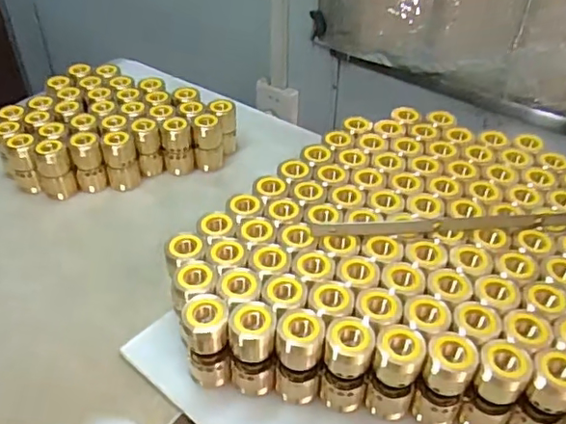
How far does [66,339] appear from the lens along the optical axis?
572mm

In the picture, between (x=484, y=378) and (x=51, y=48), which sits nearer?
(x=484, y=378)

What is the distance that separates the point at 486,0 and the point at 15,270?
2.266 ft

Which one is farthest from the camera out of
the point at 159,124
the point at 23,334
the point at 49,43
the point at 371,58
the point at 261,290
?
the point at 49,43

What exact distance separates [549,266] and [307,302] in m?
0.234

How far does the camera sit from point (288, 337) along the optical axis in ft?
1.560

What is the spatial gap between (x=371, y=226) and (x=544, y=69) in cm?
37.8

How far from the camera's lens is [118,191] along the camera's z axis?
764 mm

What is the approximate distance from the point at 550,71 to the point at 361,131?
0.272 meters

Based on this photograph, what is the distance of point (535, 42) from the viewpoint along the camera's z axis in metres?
0.739

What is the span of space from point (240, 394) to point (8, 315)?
0.266 m

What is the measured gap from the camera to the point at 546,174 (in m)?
0.630

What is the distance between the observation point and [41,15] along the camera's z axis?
1.447m

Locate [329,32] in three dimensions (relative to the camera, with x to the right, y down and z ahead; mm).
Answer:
(77, -300, 928)

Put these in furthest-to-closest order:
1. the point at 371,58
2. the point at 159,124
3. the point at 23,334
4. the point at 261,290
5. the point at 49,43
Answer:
the point at 49,43 > the point at 371,58 > the point at 159,124 > the point at 23,334 > the point at 261,290

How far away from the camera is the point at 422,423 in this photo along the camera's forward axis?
50.8cm

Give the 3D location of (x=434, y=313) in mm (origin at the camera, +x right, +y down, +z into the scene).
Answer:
(132, 89, 485)

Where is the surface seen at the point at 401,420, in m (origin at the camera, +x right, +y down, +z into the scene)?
(0.109, 0.192, 0.512)

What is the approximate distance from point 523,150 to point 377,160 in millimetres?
177

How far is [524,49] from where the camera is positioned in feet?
2.463

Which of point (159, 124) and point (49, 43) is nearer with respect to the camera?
point (159, 124)

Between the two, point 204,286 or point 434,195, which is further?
point 434,195

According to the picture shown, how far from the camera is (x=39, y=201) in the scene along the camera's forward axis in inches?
29.03
